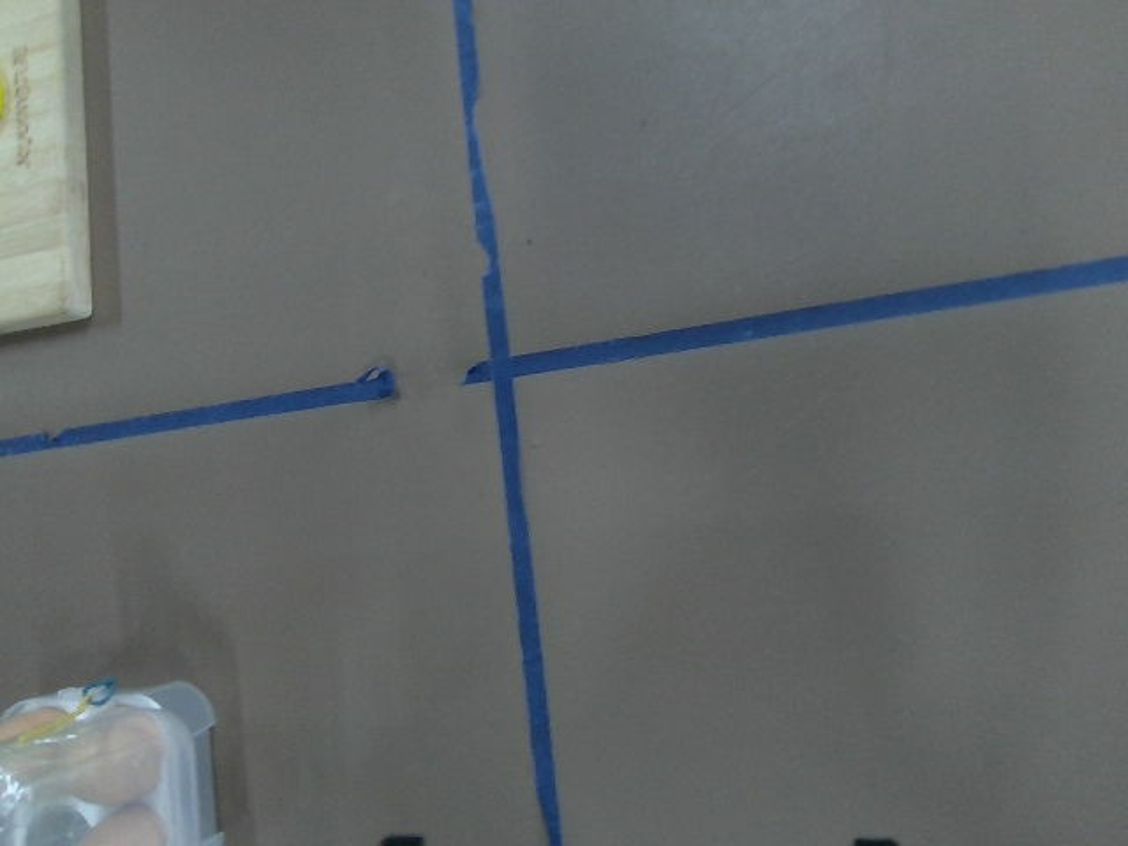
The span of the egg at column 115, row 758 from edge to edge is 4.4 centimetres.
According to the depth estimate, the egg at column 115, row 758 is 36.3 centimetres from the camera.
